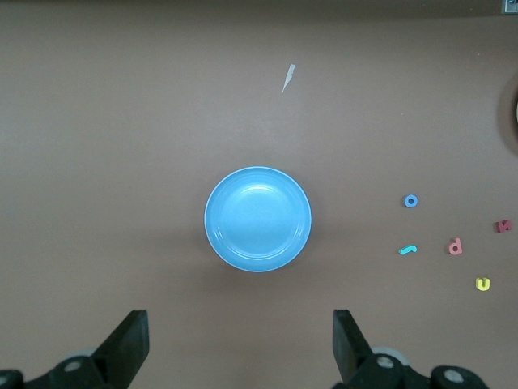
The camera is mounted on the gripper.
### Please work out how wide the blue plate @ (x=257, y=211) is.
0.197 m

